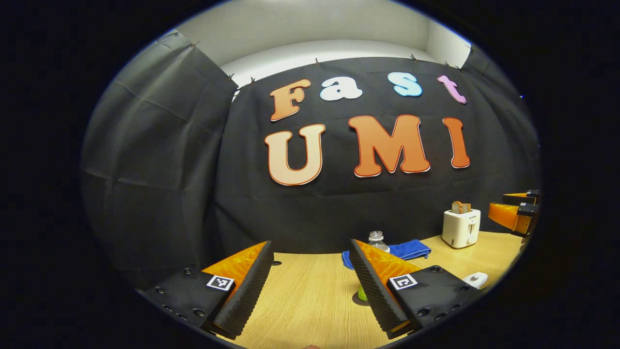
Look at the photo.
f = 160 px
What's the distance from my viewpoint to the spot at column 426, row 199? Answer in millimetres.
~500 millimetres.

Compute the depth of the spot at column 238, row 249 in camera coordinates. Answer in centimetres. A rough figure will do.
~66 centimetres.

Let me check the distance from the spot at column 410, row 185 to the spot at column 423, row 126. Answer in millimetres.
~319 millimetres.

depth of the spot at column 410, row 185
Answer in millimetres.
~520 millimetres.

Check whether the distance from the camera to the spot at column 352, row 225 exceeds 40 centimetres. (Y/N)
Y.

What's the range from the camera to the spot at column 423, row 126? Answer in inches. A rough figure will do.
~21 inches.

